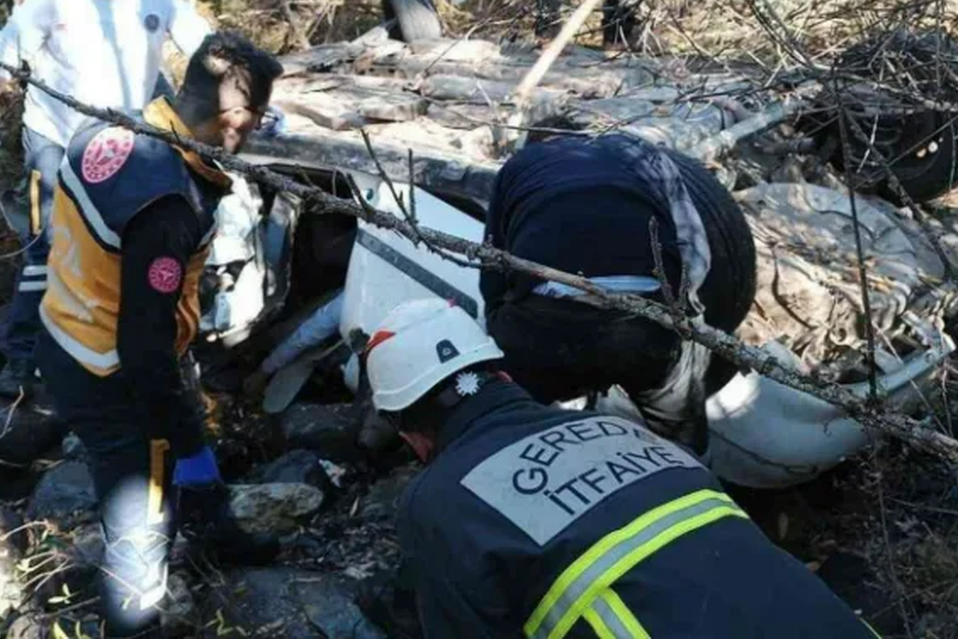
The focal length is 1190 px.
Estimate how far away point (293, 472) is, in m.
3.818
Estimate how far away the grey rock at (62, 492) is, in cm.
379.9
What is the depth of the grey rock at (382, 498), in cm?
374.4
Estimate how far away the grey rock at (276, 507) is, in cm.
360.9
